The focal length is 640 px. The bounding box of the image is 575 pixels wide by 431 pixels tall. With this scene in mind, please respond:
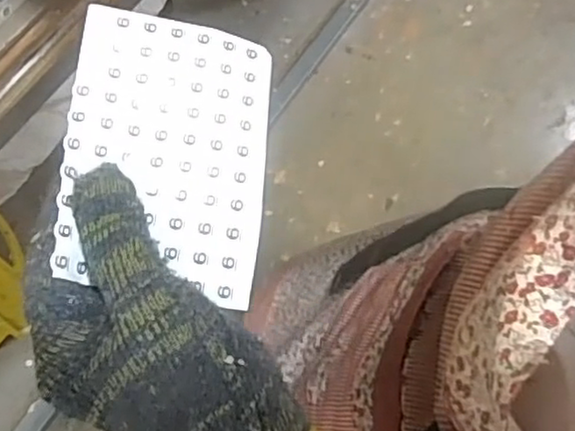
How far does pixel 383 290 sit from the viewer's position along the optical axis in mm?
455

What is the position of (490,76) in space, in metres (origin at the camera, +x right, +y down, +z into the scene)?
(0.405, -0.293, 1.406)

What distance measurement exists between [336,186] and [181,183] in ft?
3.353

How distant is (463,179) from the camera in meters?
1.315

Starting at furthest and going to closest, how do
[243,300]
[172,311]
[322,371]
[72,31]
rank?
1. [322,371]
2. [72,31]
3. [243,300]
4. [172,311]

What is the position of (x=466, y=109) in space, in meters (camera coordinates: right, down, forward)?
(0.348, -0.219, 1.370)

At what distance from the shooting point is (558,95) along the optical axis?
141.2 cm

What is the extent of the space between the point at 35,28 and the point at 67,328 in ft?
0.675

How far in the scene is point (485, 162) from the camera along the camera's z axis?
1330 mm

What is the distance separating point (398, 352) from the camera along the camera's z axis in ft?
1.281

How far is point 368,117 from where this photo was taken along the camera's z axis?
1328 millimetres

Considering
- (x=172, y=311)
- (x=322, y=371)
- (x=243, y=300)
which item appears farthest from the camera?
(x=322, y=371)

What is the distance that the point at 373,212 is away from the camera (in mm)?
1272

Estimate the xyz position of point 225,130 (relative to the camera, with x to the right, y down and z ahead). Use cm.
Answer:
(-2.8, -3.7, 27.2)

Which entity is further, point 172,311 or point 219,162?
point 219,162

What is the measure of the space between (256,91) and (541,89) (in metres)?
1.256

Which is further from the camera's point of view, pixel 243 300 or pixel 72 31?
pixel 72 31

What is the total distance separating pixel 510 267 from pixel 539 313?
0.072 ft

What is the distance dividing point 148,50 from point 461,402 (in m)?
0.191

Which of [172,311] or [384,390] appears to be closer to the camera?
[172,311]

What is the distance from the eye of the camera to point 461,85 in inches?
54.64

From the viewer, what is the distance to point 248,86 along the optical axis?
0.927 feet

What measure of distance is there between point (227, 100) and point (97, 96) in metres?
0.056
